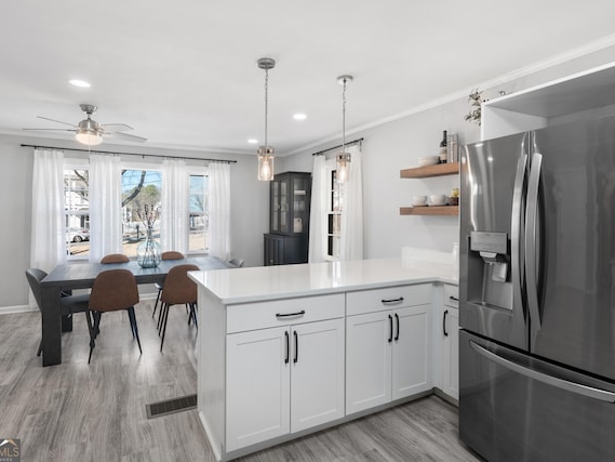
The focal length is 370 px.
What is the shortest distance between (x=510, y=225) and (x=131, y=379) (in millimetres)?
2913

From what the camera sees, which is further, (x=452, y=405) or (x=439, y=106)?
(x=439, y=106)

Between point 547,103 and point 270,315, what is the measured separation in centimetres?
196

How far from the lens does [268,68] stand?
264 centimetres

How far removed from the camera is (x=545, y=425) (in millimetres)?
1682

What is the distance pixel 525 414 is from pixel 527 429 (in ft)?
0.20

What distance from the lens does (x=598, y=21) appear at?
2106mm

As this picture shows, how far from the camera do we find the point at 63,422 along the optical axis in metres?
2.29

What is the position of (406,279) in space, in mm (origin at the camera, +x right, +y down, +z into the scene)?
(662, 325, 2483)

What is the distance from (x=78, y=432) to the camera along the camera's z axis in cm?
220

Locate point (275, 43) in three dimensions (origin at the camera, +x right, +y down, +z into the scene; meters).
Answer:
(-0.21, -1.18, 2.33)

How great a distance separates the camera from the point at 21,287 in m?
4.92

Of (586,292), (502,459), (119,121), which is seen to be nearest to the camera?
(586,292)

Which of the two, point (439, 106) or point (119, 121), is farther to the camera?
point (119, 121)

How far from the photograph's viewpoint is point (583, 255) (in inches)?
60.7

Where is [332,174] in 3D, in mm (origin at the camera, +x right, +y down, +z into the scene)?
(345, -790, 5196)

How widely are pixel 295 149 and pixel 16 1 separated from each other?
4.45 meters

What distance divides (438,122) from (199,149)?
3848 millimetres

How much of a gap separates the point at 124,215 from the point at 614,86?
576cm

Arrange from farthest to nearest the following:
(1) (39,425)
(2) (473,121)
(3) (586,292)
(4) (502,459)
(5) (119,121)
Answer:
(5) (119,121) → (2) (473,121) → (1) (39,425) → (4) (502,459) → (3) (586,292)

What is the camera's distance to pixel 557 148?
1623 mm

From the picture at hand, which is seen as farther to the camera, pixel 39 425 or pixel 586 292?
pixel 39 425

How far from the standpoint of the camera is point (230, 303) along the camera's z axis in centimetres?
184
